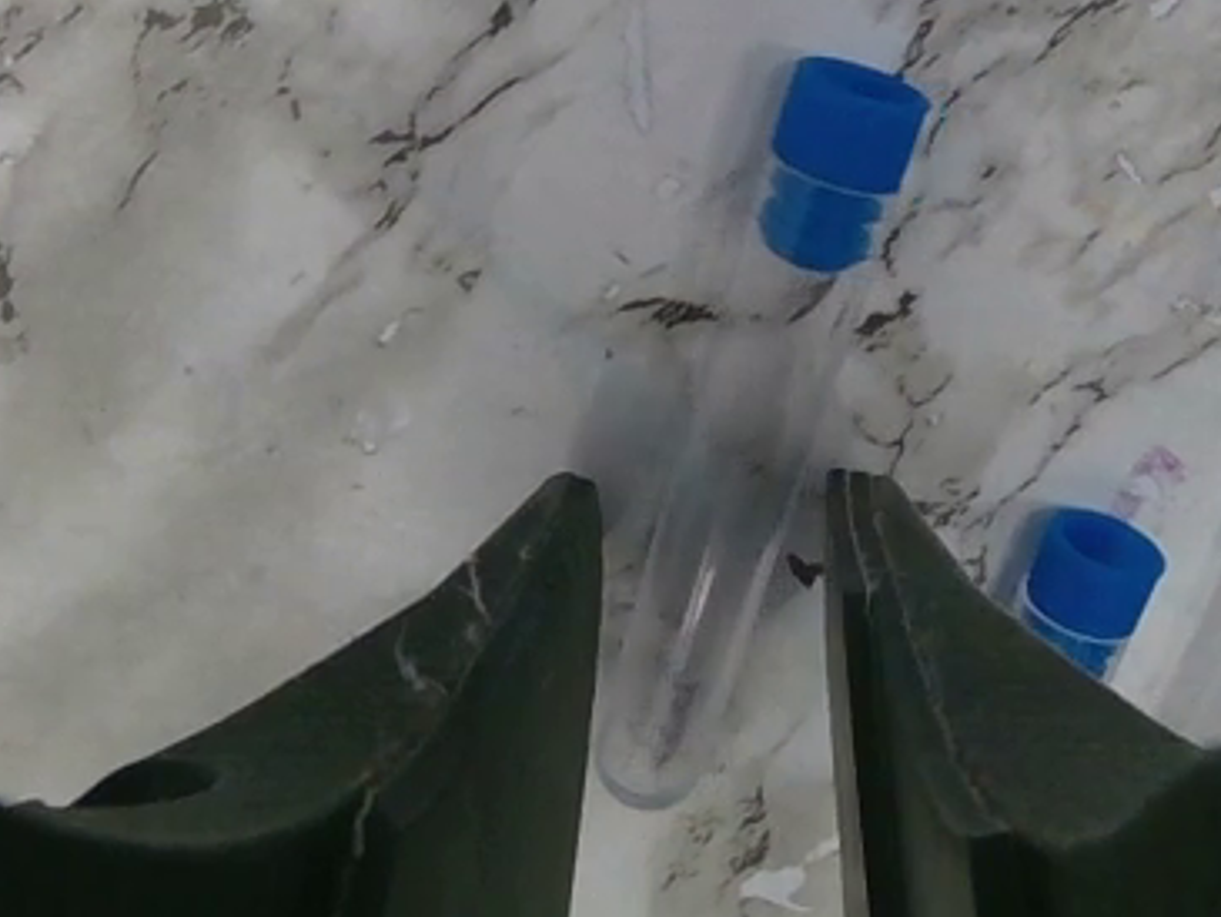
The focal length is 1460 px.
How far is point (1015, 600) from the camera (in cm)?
16.1
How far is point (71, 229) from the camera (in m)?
0.135
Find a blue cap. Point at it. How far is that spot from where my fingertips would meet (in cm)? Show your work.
Where the fingertips would meet: pixel (722, 505), depth ≈ 14.9 cm
Blue cap: pixel (854, 112), depth ≈ 12.9 cm
Ahead = object depth - fingertip depth = 12.9 - 14.9 = -2.0 cm
Right of the fingertips ≈ 1.3 cm
Down from the fingertips ≈ -3.7 cm
Straight-line distance = sqrt(ahead^2 + right^2 + down^2) = sqrt((-2.0)^2 + 1.3^2 + (-3.7)^2) = 4.4 cm
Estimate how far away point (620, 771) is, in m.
0.168
